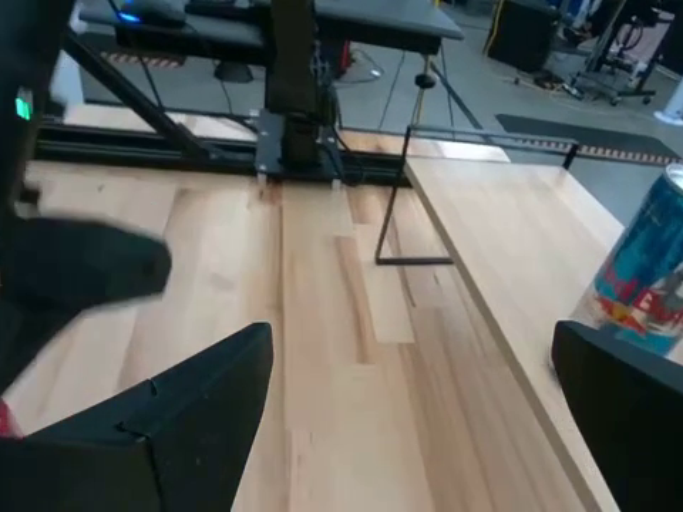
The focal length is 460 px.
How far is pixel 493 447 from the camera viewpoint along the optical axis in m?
0.396

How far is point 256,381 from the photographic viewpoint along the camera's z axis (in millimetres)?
96

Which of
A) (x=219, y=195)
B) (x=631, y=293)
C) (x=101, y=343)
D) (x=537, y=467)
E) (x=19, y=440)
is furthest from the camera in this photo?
(x=219, y=195)

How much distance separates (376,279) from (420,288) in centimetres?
5.3

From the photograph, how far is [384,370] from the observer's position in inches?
17.52

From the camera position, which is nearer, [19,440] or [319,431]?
[19,440]

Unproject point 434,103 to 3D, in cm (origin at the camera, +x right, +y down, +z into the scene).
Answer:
(67.6, -110.4, 330.1)

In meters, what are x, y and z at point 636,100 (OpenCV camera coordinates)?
(2.761, -1.459, 4.114)

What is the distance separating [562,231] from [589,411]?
0.359 metres

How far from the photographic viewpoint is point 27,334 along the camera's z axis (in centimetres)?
19.5

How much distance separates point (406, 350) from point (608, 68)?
4.930 m

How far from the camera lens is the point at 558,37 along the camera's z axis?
4410mm

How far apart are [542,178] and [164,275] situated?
0.419 meters

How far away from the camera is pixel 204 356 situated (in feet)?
0.284

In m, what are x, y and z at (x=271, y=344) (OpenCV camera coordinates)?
(-0.016, 0.021, 0.109)

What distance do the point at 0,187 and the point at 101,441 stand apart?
18.0 cm

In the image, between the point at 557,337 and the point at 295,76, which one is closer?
the point at 557,337

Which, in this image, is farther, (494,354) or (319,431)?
(494,354)

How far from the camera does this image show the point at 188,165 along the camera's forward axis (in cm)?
66.2

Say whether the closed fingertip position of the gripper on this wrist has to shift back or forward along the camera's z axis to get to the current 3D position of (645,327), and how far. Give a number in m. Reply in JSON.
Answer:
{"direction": "forward", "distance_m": 0.113}

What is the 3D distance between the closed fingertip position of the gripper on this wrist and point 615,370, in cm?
4.2

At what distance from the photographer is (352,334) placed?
1.558ft

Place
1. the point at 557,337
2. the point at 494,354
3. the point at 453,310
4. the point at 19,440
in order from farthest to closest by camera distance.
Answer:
the point at 453,310 → the point at 494,354 → the point at 557,337 → the point at 19,440

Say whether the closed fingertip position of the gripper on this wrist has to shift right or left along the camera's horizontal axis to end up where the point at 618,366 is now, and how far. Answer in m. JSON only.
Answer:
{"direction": "right", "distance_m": 0.031}

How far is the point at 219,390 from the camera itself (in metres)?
0.079

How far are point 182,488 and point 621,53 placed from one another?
520.6 centimetres

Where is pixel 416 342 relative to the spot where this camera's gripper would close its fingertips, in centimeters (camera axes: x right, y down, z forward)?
(6.0, 7.0, 37.0)
